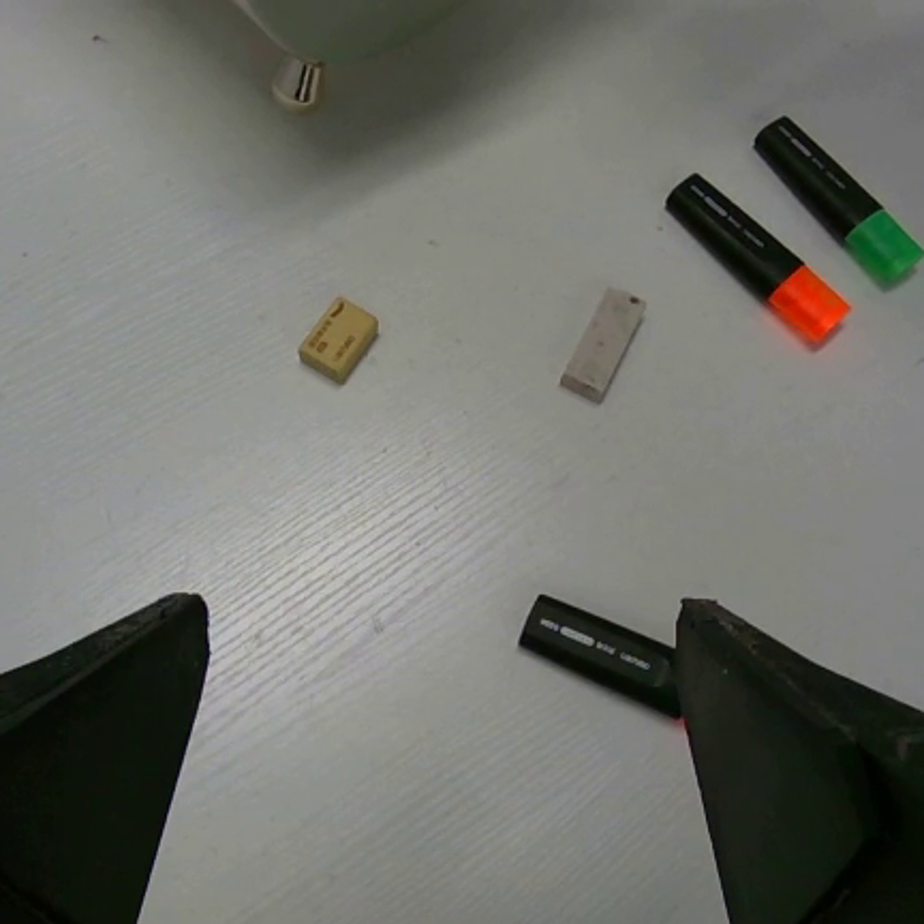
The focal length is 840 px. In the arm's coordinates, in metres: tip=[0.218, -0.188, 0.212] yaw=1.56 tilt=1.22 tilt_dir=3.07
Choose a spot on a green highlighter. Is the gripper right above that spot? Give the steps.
Green highlighter: at (828, 191)
Where the gripper would land: (386, 724)
Gap right in the picture ≈ 0.216 m
Gap up in the picture ≈ 0.266 m
Picture right, in the arm's axes = (cos(yaw), sin(yaw)) = (cos(1.56), sin(1.56)) = (0.011, 1.000)
Picture up, in the arm's axes = (-sin(yaw), cos(yaw)) = (-1.000, 0.011)
Move = gap right * picture right + gap up * picture up = 0.216 * (0.011, 1.000) + 0.266 * (-1.000, 0.011) = (-0.264, 0.219) m
Goal = tip + move = (0.218, -0.188) + (-0.264, 0.219) = (-0.046, 0.031) m
Length of the move = sqrt((-0.264)^2 + 0.219^2) = 0.343 m
Lined up (within 0.02 m)? 0.343 >= 0.02, so no
